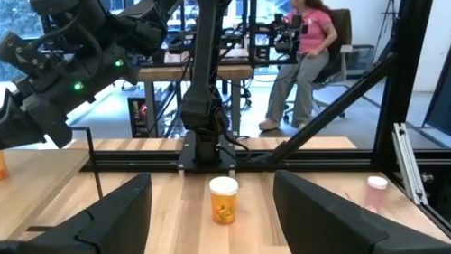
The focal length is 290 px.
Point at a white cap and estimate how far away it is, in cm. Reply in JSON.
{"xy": [223, 184], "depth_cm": 47.2}
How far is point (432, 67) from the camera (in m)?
3.210
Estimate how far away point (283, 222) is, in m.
0.096
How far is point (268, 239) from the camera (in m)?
0.443
